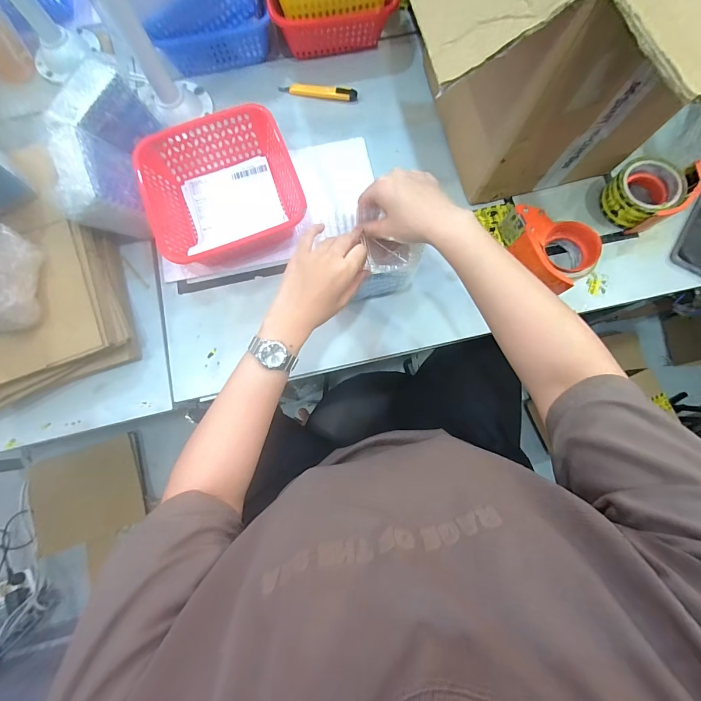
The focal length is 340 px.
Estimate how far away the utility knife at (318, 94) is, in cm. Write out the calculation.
Edge pixels: (278, 88), (357, 96)
Real size across the line of sight ~ 14.7 cm
Apparent size = sqrt((357 - 278)**2 + (96 - 88)**2) = 79 px
Depth = focal length * real size / apparent size = 340 * 14.7 / 79 = 63.3 cm
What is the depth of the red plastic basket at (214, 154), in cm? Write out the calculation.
Edge pixels: (145, 213), (292, 163)
Real size across the line of sight ~ 25.2 cm
Apparent size = sqrt((292 - 145)**2 + (213 - 163)**2) = 155 px
Depth = focal length * real size / apparent size = 340 * 25.2 / 155 = 55.3 cm
